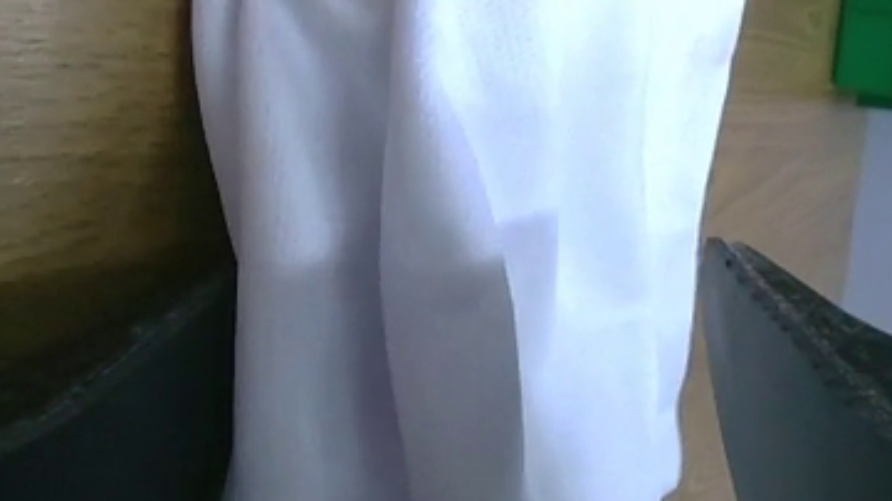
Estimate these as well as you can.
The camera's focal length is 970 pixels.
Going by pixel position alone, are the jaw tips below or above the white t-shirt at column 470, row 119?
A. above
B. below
B. below
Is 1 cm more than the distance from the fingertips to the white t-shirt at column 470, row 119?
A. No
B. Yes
A. No
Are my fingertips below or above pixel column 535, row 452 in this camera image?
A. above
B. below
A. above
